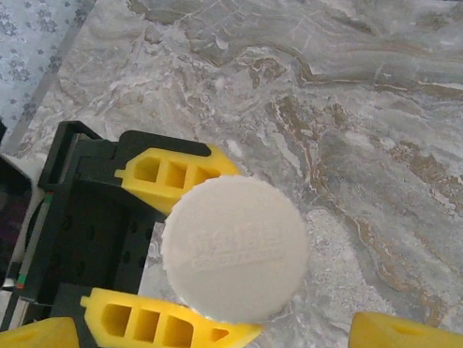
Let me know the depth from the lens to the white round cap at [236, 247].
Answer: Approximately 0.10 meters
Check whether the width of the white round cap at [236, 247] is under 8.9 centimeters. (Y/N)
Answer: Y
